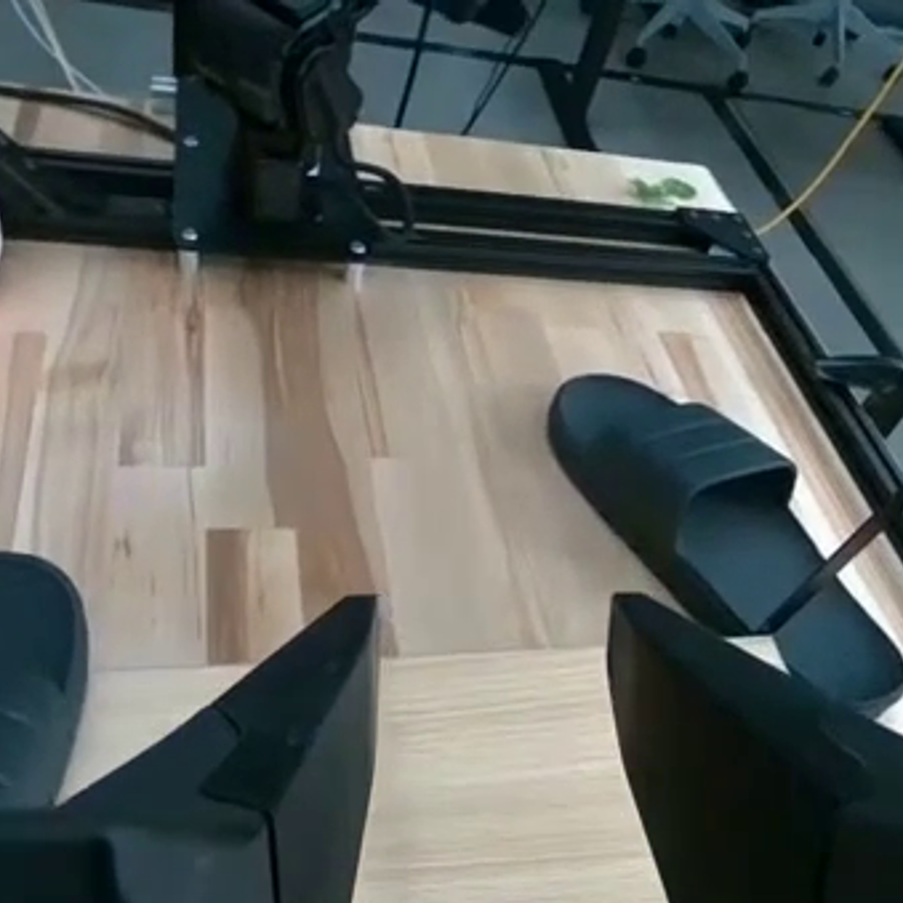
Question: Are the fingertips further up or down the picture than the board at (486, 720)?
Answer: up

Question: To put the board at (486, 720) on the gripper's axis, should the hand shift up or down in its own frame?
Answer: down

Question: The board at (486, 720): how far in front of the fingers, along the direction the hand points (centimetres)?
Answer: ~19.4 cm

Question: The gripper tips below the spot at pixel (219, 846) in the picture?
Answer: no

